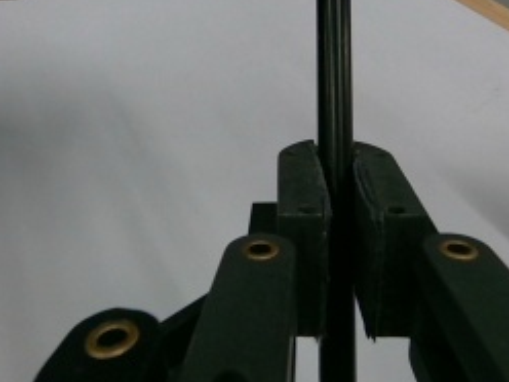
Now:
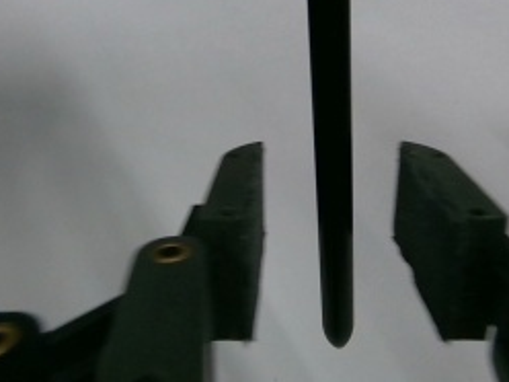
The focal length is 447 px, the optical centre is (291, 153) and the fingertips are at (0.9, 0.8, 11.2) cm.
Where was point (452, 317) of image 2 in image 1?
[378, 314]
